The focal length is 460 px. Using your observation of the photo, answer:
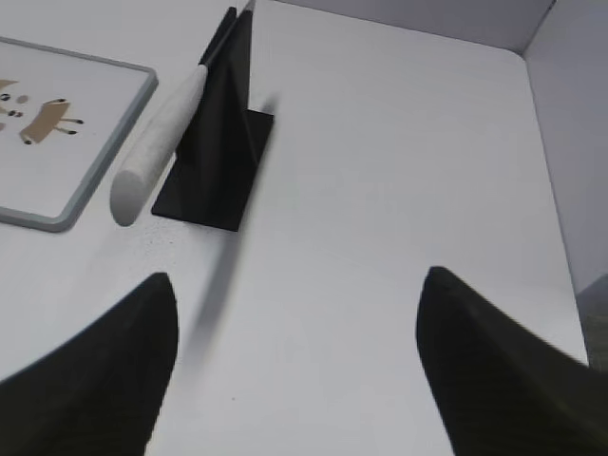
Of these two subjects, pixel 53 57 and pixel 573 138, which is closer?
pixel 573 138

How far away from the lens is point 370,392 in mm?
343

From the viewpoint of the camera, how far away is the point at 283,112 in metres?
0.515

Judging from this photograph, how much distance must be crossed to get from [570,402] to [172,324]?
0.083 metres

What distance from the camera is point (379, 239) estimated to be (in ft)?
1.398

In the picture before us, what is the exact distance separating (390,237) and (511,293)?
0.371 ft

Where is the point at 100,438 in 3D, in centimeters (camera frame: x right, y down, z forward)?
(-3.3, 3.7, 7.6)

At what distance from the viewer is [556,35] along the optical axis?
0.564 metres

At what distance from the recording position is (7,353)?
32.8cm

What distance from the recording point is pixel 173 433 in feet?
1.020

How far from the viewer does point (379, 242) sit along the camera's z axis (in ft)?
1.393

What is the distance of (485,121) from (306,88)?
0.699ft

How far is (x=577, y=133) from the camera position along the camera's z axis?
471 millimetres

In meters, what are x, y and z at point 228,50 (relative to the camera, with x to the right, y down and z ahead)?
(-0.061, -0.126, 0.368)

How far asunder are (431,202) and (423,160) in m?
0.057

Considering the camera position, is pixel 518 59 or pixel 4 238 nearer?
pixel 4 238

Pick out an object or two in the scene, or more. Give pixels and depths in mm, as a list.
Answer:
- stand (220, 142): 397 mm

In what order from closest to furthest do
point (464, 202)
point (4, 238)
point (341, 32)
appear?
point (4, 238), point (464, 202), point (341, 32)
